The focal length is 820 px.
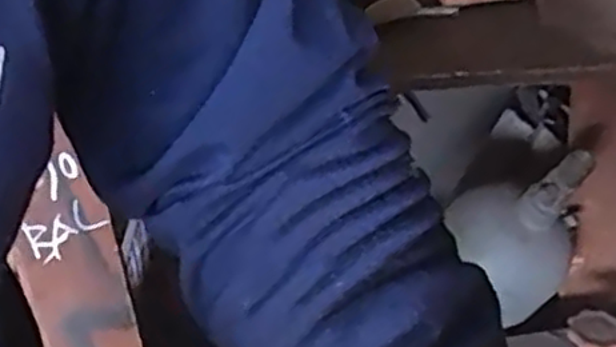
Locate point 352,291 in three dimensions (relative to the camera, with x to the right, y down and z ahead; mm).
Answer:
(14, 38, 266)

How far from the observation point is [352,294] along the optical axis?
0.27 metres

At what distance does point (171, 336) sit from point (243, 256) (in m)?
0.95

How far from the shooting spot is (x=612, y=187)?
998 millimetres

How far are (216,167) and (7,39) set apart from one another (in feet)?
0.38

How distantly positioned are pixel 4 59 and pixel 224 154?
0.10 meters

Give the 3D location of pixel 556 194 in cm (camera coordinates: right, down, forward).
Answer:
(27.1, 2.2, 89.4)

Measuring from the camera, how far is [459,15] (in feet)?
3.18

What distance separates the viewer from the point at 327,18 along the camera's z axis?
10.83 inches

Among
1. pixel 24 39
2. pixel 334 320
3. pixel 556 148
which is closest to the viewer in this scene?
pixel 24 39

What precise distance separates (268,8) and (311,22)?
0.058 feet

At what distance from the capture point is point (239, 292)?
28.9cm

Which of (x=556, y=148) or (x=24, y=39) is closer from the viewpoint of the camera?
(x=24, y=39)

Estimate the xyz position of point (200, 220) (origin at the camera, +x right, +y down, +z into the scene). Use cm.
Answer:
(-3.9, 1.7, 30.3)

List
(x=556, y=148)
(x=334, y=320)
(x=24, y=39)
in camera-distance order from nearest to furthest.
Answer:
(x=24, y=39) → (x=334, y=320) → (x=556, y=148)

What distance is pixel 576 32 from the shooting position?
86.9 centimetres

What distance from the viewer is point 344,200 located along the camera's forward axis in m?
0.28

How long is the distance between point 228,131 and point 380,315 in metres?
0.08

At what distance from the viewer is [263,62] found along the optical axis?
261 mm

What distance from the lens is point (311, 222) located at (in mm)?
280

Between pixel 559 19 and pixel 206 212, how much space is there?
0.69 metres
